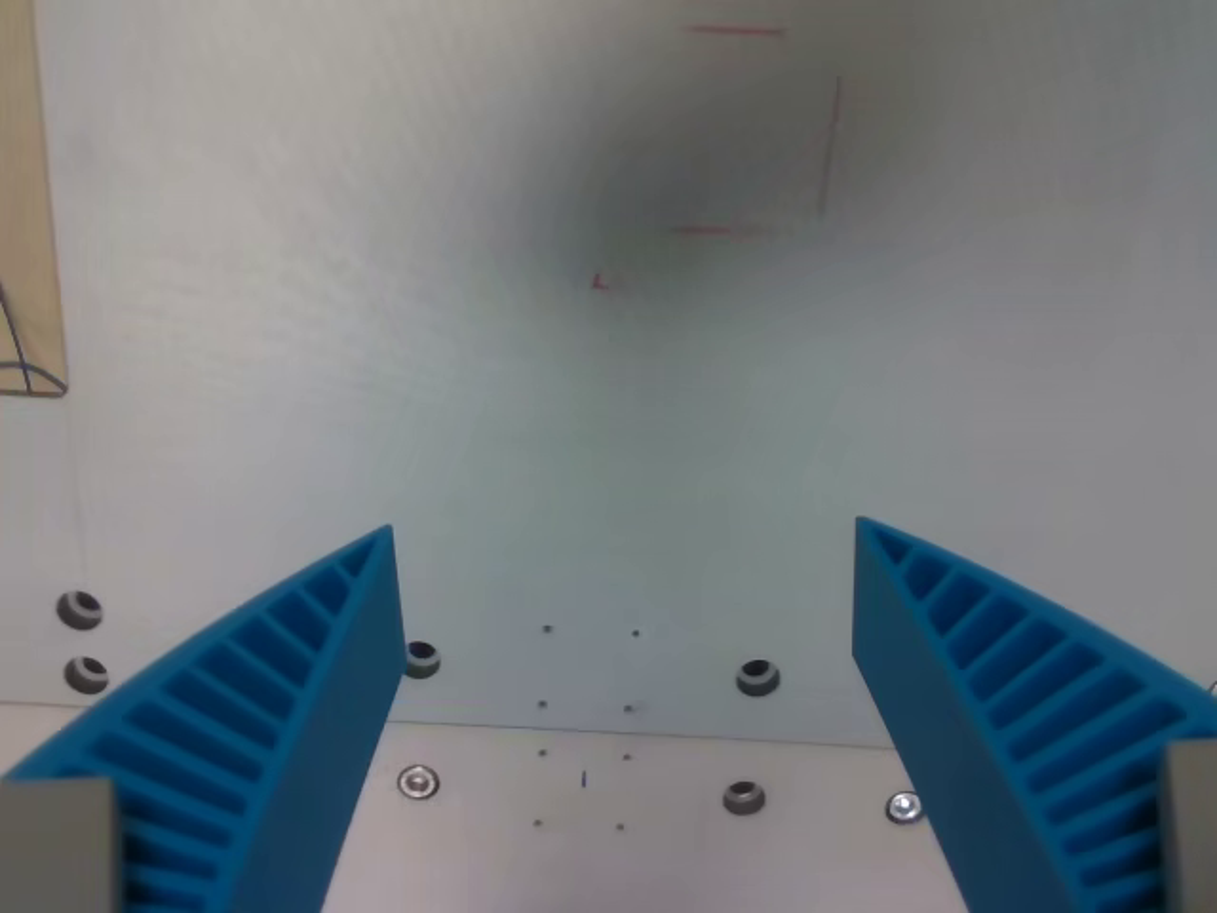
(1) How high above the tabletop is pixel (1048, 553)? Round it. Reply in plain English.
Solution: Its height is 0 cm.
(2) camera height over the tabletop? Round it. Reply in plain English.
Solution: The camera is at 41 cm.
